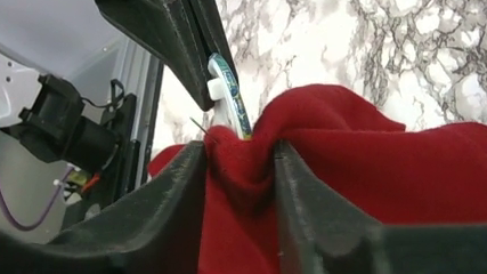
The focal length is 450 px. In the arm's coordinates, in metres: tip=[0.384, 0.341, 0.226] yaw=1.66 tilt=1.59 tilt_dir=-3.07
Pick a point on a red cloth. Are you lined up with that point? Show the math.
Red cloth: at (455, 172)
Going straight down, the gripper lands at: (239, 149)
Gap right in the image: about 0.053 m
Gap up in the image: about 0.007 m, ignoring height (the point only appears below the landing spot because of the viewpoint)
Image right, in the arm's axes = (cos(yaw), sin(yaw)) = (cos(1.66), sin(1.66)) = (-0.089, 0.996)
Image up, in the arm's axes = (-sin(yaw), cos(yaw)) = (-0.996, -0.089)
Move = gap right * image right + gap up * image up = 0.053 * (-0.089, 0.996) + 0.007 * (-0.996, -0.089) = (-0.012, 0.052) m
Target = tip + move = (0.384, 0.341) + (-0.012, 0.052) = (0.372, 0.393) m
Distance to move = sqrt((-0.012)^2 + 0.052^2) = 0.053 m
Lined up (within 0.02 m)? 0.053 >= 0.02, so no
